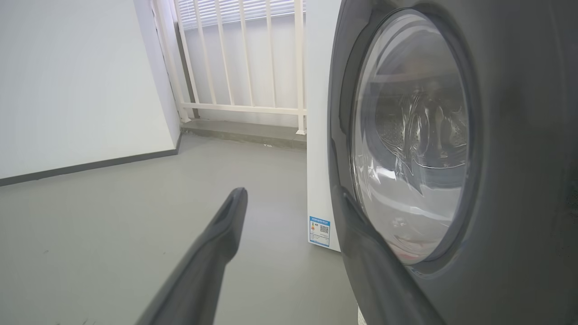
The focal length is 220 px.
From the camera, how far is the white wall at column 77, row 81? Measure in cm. 129.1 cm
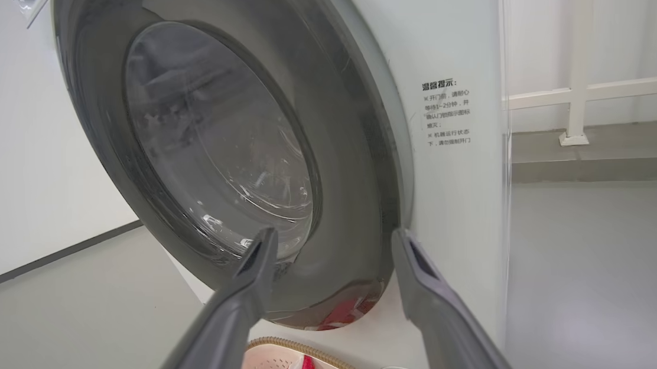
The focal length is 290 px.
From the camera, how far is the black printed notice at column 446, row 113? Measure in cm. 21.8 cm
